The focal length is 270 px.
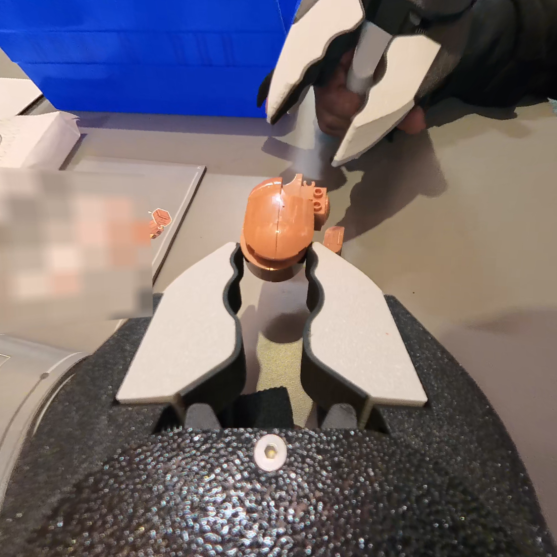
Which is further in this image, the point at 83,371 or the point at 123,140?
the point at 123,140

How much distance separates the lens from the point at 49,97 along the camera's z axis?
29.3 centimetres

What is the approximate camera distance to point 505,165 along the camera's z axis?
0.777ft

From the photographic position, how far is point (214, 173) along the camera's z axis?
9.70 inches

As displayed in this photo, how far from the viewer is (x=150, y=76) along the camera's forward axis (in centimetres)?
25.7

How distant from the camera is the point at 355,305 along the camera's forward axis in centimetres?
9.0

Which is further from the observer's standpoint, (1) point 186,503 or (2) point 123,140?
(2) point 123,140

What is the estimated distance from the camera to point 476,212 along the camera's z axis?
21.3cm

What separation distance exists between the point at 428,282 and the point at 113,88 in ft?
1.16

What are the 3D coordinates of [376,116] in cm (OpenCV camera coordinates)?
(5.4, -9.0, 14.7)

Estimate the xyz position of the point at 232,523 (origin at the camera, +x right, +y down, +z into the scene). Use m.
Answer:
(-0.007, 0.037, 0.042)

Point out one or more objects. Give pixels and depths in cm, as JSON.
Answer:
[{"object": "rounded brown brick assembly", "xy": [280, 221], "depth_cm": 11.9}, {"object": "grey table", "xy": [475, 260], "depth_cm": 19.3}, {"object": "blue bin", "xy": [134, 37], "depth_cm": 22.5}]

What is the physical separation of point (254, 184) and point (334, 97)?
0.09 meters

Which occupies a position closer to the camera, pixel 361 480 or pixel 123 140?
pixel 361 480

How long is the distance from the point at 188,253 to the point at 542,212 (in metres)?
0.28

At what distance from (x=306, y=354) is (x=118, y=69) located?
1.090 ft

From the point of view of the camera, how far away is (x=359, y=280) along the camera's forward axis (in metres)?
0.10

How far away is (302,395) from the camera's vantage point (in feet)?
0.51
